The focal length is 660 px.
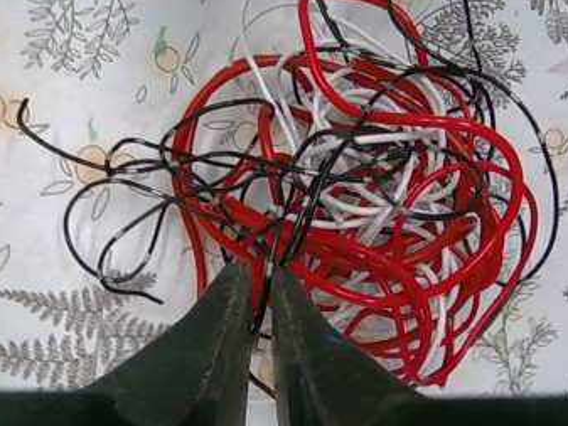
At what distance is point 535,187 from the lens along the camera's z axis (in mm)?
237

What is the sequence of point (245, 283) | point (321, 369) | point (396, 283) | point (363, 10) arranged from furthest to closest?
1. point (363, 10)
2. point (396, 283)
3. point (245, 283)
4. point (321, 369)

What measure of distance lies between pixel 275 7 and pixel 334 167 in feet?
0.230

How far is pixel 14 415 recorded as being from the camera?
0.109 ft

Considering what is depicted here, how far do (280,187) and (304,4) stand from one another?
0.181 feet

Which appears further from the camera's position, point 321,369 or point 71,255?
point 71,255

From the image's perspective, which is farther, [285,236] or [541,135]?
[541,135]

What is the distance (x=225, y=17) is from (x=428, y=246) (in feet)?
0.339

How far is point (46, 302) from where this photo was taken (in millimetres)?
206

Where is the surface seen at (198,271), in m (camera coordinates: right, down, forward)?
(-0.028, 0.019, 0.213)

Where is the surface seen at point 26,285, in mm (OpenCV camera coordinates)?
(-81, 23, 205)

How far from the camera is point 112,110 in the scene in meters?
0.213

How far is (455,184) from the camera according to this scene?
190mm

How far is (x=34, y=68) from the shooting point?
21.0 centimetres

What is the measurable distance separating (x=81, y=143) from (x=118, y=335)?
63 millimetres

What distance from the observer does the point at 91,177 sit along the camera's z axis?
21.1cm

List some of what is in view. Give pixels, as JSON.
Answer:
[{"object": "cables", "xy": [356, 191]}]

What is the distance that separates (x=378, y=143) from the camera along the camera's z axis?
0.609 feet
